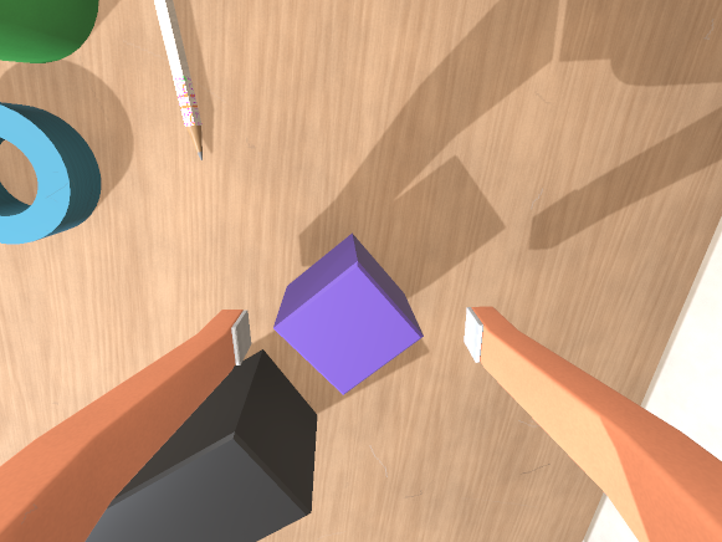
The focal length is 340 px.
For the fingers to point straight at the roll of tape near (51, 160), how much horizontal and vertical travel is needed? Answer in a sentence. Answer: The alignment correction needed for the roll of tape near (51, 160) in the end effector's frame is 11.9 centimetres left and 6.8 centimetres up.
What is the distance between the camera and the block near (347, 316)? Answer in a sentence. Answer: The block near (347, 316) sits 13.3 centimetres from the camera.
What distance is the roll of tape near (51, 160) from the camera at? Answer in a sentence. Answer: From the lens, the roll of tape near (51, 160) is about 13.2 centimetres away.
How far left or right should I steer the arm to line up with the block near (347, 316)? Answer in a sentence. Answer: Compared with the fingertips, the block near (347, 316) sits off to the side by 0.4 centimetres left.
